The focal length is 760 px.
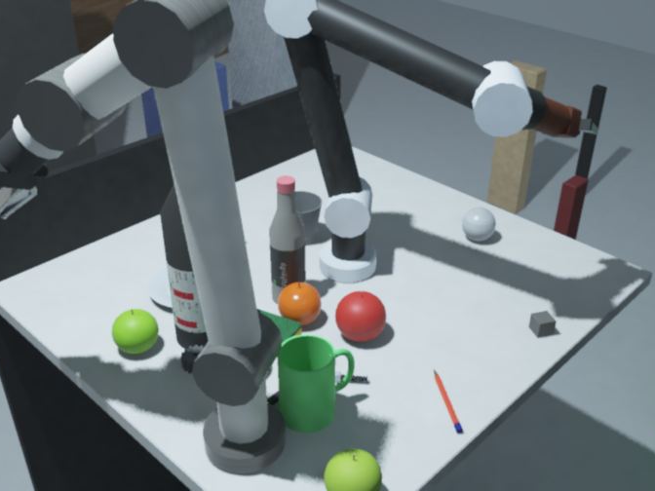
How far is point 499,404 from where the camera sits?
111.2cm

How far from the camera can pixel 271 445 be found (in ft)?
3.287

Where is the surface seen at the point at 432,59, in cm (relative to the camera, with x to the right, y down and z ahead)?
(14.9, -26.3, 107.2)

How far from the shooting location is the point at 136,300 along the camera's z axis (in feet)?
4.350

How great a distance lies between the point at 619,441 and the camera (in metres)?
2.184

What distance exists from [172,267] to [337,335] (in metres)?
0.295

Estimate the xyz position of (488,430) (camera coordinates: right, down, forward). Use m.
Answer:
(0.233, 0.267, 1.088)

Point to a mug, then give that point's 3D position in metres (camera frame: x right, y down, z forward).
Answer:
(309, 389), at (-0.024, 0.193, 1.022)

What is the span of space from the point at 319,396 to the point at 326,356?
2.54 inches

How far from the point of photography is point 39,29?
8.354 feet

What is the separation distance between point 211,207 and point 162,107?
11.7cm

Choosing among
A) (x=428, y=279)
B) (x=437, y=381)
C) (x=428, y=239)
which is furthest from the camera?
(x=428, y=239)

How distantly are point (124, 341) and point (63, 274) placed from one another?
0.962 ft

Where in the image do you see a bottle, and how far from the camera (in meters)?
(287, 240), 1.238 meters

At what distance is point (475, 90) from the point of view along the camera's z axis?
1.056 m

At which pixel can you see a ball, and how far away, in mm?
[479,223], 1452 mm

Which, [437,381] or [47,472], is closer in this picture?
[437,381]

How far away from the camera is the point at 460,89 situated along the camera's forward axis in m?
1.064

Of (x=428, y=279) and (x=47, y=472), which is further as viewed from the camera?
(x=47, y=472)

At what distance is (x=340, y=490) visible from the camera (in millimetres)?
923
